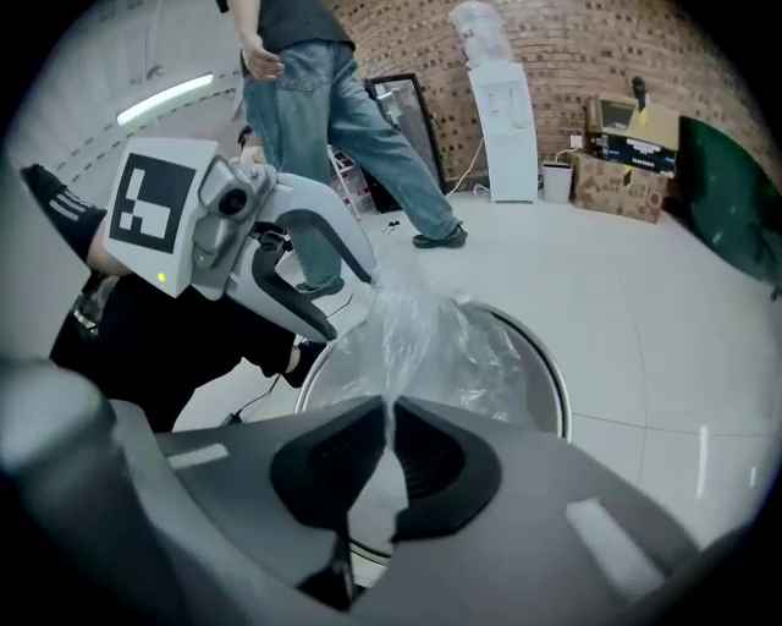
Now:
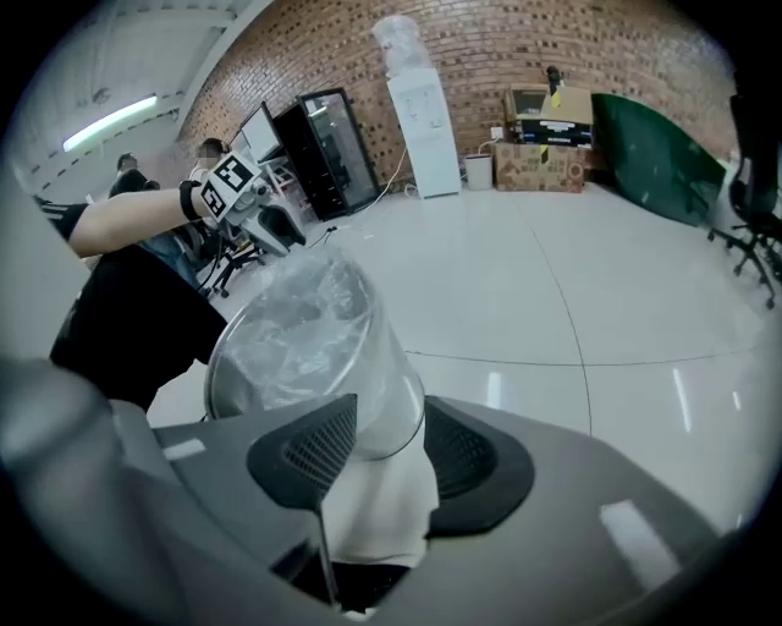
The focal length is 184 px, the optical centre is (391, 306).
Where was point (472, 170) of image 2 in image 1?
[549, 179]
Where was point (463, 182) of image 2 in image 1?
[539, 191]
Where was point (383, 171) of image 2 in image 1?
[450, 167]
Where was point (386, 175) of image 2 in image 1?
[453, 171]
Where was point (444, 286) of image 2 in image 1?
[530, 315]
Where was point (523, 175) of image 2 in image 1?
[603, 194]
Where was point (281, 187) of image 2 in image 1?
[342, 173]
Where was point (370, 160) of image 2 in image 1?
[439, 154]
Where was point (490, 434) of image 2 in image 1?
on the gripper
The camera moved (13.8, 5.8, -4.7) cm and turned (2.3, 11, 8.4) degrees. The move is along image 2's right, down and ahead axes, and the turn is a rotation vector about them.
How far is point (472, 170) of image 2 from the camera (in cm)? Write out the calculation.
In image 1: (549, 179)
Lens distortion: too large to triangulate
Depth by eye ≈ 102.6 cm
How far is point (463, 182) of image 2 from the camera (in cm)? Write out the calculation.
In image 1: (539, 191)
Lens distortion: too large to triangulate
Depth by eye ≈ 127.9 cm
